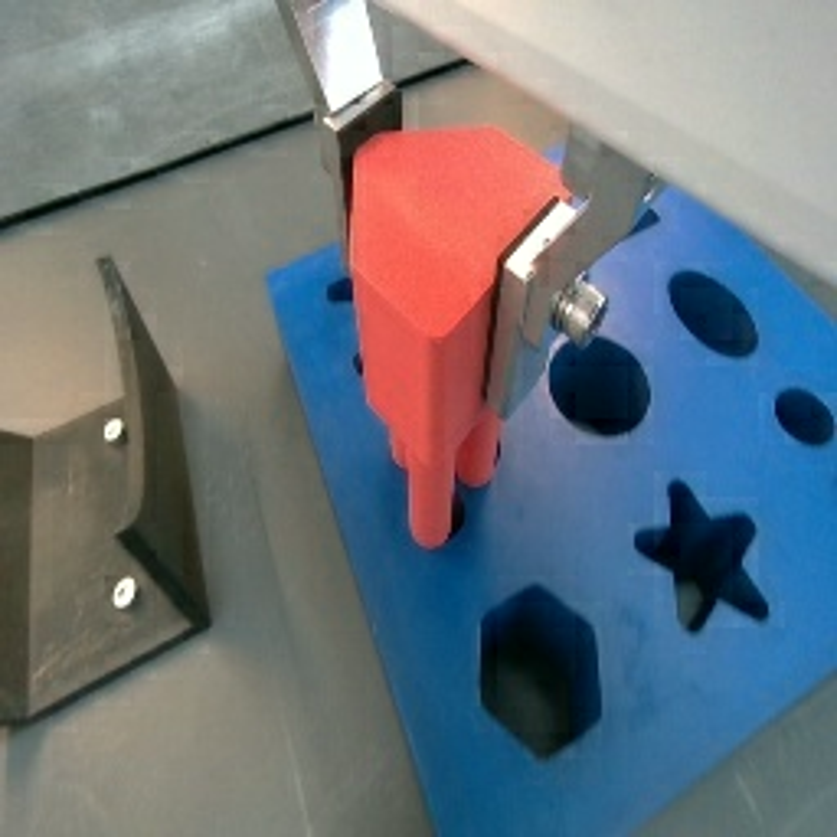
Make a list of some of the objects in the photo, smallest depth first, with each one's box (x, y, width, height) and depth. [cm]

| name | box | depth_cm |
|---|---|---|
| blue board with holes | [268, 190, 569, 647] | 17.9 |
| black plastic bracket | [0, 258, 209, 468] | 24.7 |

